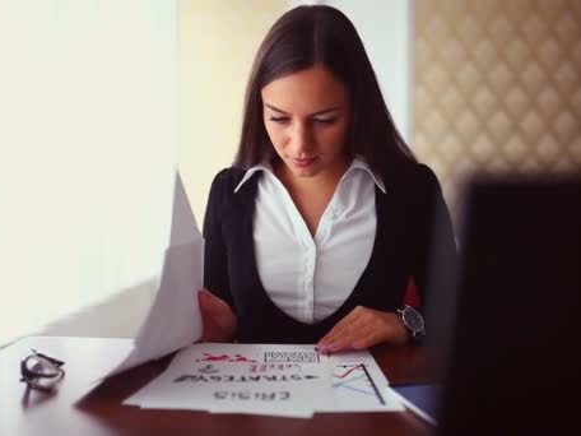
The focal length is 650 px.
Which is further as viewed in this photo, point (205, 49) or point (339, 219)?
point (205, 49)

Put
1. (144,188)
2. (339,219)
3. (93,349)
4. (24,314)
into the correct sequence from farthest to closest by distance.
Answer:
(144,188)
(24,314)
(339,219)
(93,349)

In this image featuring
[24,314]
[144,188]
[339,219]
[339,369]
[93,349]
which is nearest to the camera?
[339,369]

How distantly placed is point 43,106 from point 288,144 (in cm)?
146

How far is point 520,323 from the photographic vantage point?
0.37 m

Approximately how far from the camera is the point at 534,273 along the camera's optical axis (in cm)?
37

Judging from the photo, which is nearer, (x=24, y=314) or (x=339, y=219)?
(x=339, y=219)

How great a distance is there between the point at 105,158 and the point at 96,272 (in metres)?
0.50

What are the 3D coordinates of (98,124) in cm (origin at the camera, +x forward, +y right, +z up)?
(280, -83, 40)

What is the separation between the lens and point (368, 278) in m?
1.38

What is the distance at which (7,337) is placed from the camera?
2.21 m

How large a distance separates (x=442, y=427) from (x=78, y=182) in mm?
2494

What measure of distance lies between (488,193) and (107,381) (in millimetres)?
660

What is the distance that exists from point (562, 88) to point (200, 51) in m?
2.11

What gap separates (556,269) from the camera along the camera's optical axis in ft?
1.20

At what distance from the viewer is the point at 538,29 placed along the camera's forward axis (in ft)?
12.2

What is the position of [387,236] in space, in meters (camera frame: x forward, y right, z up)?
(1.44, 0.22, -0.04)

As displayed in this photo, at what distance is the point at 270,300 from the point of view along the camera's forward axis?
1.39 metres

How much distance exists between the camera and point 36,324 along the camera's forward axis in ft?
7.78

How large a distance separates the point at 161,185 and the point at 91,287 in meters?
0.72

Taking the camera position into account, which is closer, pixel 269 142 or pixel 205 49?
pixel 269 142

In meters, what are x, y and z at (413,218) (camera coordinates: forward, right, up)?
(1.49, 0.28, 0.00)

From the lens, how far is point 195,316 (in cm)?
105
